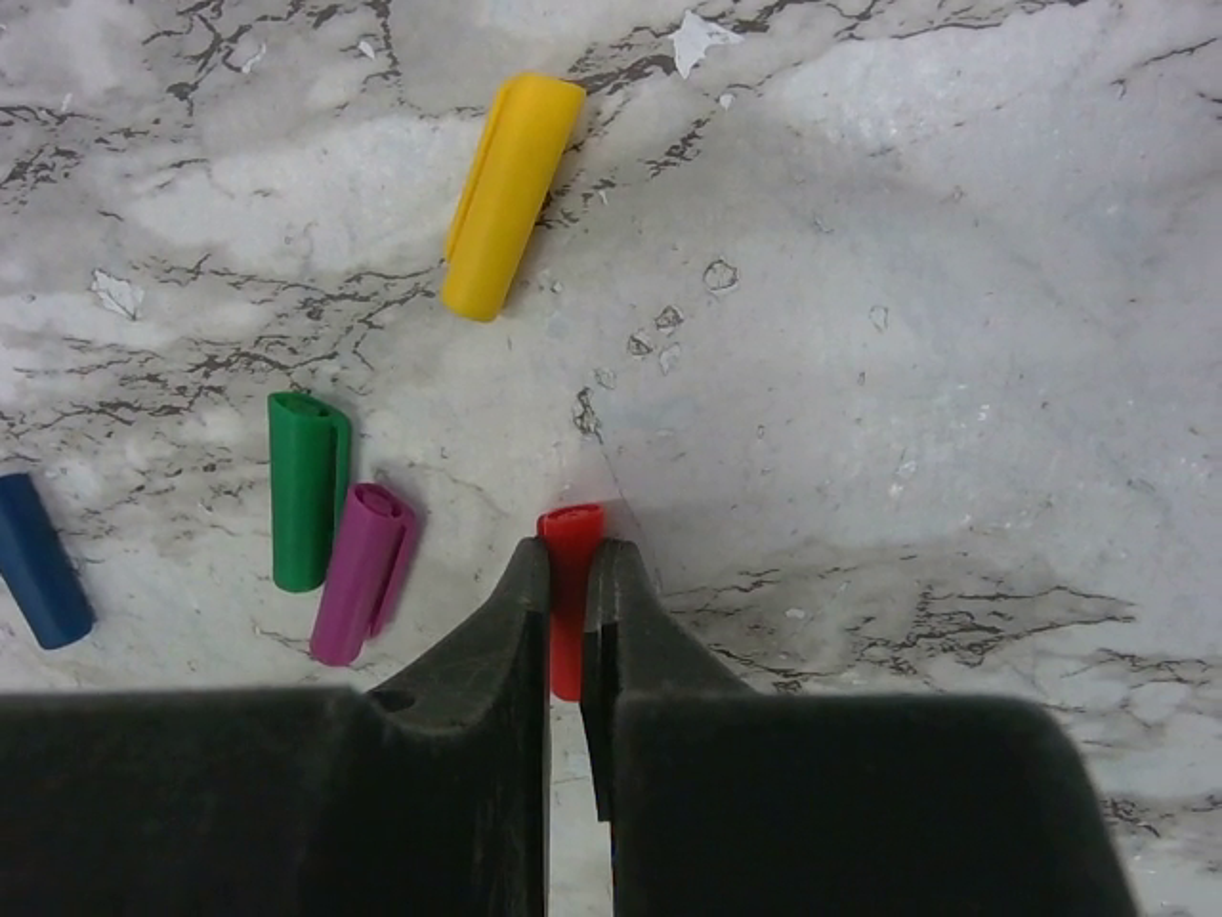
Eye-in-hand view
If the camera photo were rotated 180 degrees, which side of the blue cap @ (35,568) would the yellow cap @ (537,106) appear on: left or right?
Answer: left
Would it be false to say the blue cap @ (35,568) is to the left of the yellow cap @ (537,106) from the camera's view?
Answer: no
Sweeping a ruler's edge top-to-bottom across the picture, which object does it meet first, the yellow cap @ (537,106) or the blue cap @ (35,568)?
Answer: the yellow cap
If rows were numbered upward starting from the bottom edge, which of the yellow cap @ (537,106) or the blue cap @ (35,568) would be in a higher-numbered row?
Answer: the yellow cap
